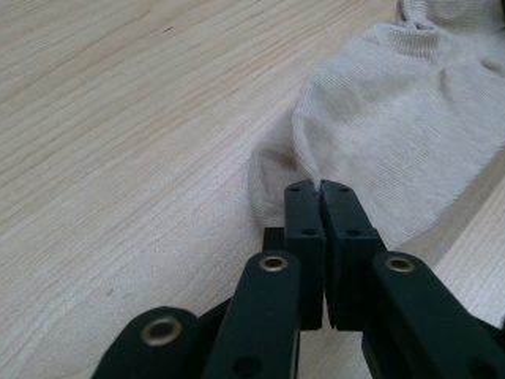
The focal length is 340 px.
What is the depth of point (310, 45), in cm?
19.2
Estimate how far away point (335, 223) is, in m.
0.08
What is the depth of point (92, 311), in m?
0.12
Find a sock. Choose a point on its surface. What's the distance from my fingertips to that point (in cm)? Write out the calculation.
Where the fingertips would meet: pixel (311, 212), depth ≈ 11.4 cm
Sock: pixel (415, 101), depth ≈ 16.8 cm
Ahead = object depth - fingertip depth = 16.8 - 11.4 = 5.4 cm
Right of the fingertips ≈ 5.6 cm
Down from the fingertips ≈ -5.1 cm
Straight-line distance = sqrt(ahead^2 + right^2 + down^2) = sqrt(5.4^2 + 5.6^2 + (-5.1)^2) = 9.3 cm
